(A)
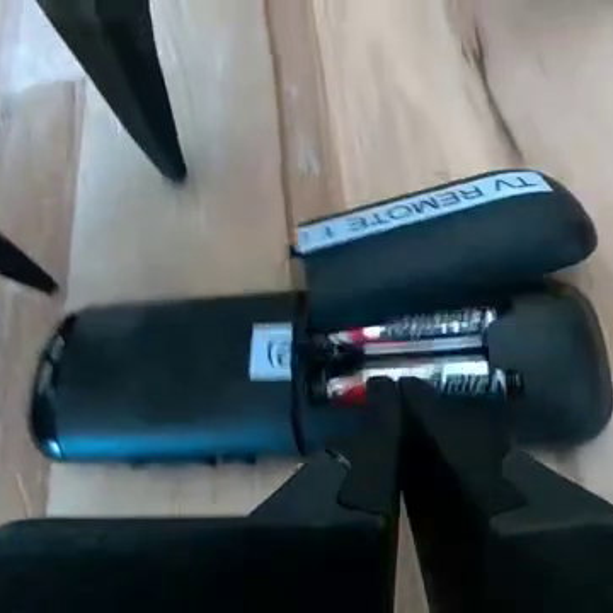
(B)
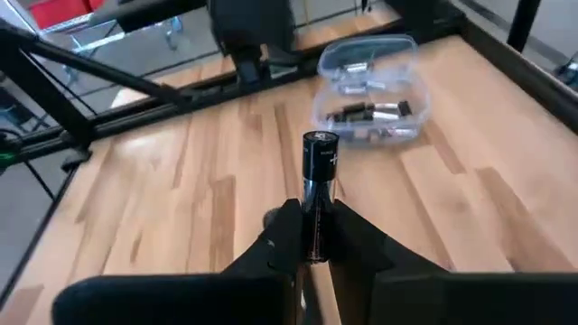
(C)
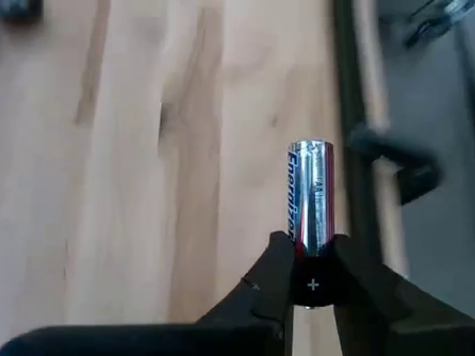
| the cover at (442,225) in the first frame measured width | 2.9 cm |
